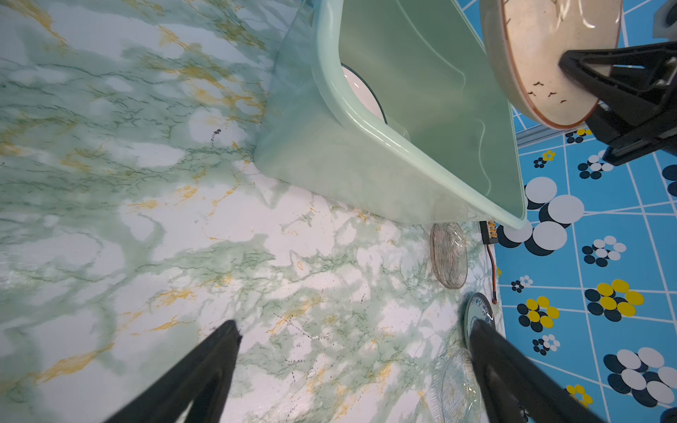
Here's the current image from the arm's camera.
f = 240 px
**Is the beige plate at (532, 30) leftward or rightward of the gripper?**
right

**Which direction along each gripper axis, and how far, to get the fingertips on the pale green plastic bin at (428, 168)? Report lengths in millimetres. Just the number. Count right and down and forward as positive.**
[63, -21, 118]

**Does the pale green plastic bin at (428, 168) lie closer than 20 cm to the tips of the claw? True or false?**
true

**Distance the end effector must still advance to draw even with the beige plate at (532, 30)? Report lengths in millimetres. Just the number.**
181

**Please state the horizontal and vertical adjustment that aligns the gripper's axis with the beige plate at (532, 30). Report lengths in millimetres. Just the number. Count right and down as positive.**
[158, -116]

